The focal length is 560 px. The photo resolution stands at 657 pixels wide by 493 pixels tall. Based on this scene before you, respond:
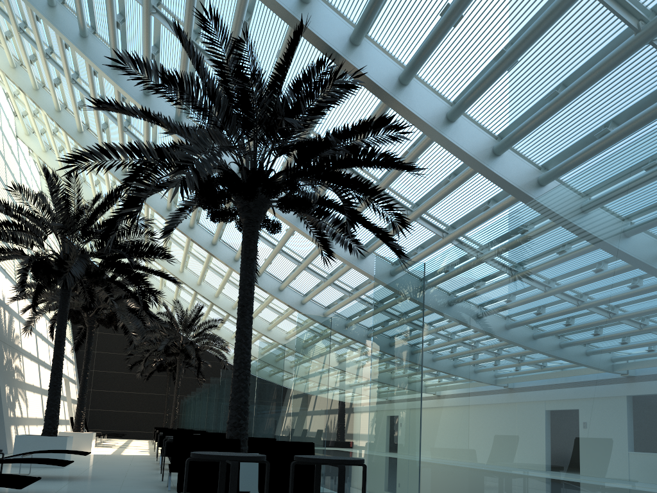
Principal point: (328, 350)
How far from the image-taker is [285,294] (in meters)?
20.6

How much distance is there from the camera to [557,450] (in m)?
3.38

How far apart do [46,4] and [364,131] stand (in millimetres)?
10612

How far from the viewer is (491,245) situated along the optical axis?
4268 millimetres

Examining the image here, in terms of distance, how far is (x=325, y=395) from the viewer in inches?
308

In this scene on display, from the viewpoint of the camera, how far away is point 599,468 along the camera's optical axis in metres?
3.06

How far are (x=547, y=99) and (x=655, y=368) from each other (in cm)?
660

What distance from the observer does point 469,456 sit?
4.28 m

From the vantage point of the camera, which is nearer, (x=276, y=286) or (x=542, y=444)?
(x=542, y=444)

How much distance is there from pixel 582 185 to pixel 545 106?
5.50m

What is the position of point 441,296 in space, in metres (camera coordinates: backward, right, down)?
(-4.95, 1.00, -0.48)

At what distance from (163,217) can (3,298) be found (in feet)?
18.8

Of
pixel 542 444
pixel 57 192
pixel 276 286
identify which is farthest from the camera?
pixel 276 286

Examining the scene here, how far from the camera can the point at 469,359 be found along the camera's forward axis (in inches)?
174

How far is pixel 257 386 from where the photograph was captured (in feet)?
34.2

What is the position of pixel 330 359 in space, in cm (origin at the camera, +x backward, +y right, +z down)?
(-789, 2, 12)

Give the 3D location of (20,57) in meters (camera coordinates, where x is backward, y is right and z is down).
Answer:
(-18.50, -10.18, -9.69)

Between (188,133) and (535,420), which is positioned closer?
(535,420)

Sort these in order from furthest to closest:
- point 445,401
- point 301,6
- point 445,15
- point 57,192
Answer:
point 57,192 > point 301,6 > point 445,15 > point 445,401

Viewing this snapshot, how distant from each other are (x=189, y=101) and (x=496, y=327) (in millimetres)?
5805

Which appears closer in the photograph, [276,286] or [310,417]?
[310,417]

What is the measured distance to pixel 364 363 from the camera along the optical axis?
659 centimetres

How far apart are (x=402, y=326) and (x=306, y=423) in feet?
9.76
